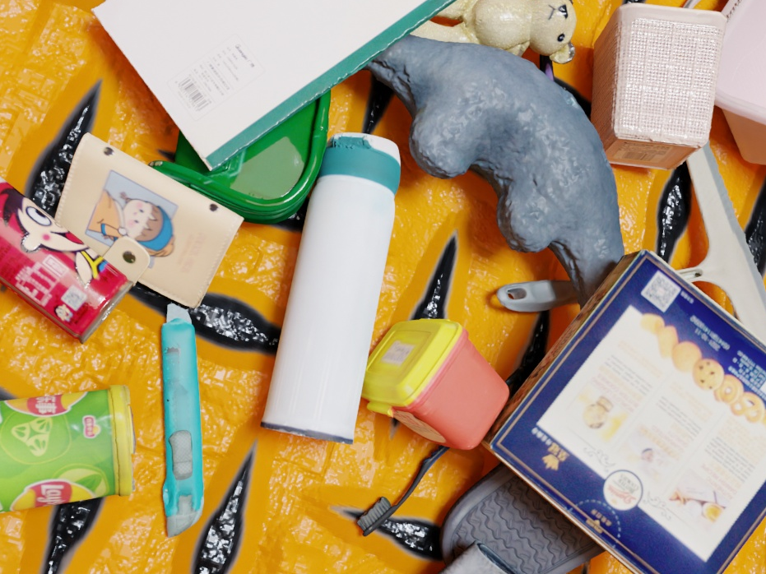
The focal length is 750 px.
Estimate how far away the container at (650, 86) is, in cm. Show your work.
Edge pixels: (657, 5), (657, 168)
True span across the view ≈ 13.9 cm
Apparent span = 168 - 5 = 163 px
Depth = focal length · true span / apparent span = 750 · 13.9 / 163 = 64.0 cm
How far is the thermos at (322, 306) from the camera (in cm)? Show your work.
Edge pixels: (366, 133), (305, 435)
True span across the view ≈ 22.5 cm
Apparent span = √((366 - 305)² + (435 - 133)²) = 308 px
Depth = focal length · true span / apparent span = 750 · 22.5 / 308 = 54.8 cm
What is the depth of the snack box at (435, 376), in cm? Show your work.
Edge pixels: (376, 346), (501, 410)
True span across the view ≈ 10.3 cm
Apparent span = √((501 - 376)² + (410 - 346)²) = 140 px
Depth = focal length · true span / apparent span = 750 · 10.3 / 140 = 55.2 cm
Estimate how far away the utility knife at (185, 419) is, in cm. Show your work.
Edge pixels: (180, 307), (183, 531)
True span across the view ≈ 15.7 cm
Apparent span = √((183 - 180)² + (531 - 307)²) = 224 px
Depth = focal length · true span / apparent span = 750 · 15.7 / 224 = 52.6 cm
